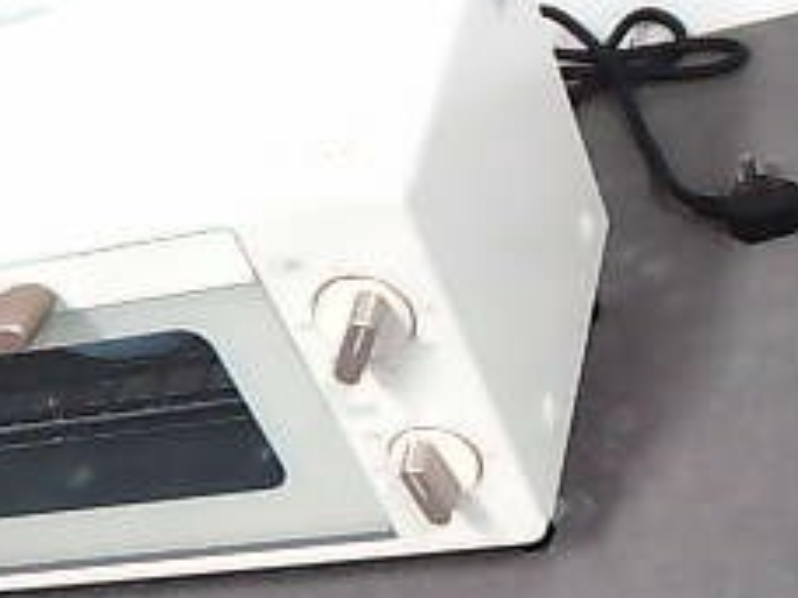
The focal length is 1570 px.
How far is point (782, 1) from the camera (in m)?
0.89
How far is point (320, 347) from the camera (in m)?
0.57
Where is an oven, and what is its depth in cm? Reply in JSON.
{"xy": [113, 267], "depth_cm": 55.7}
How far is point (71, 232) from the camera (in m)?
0.56
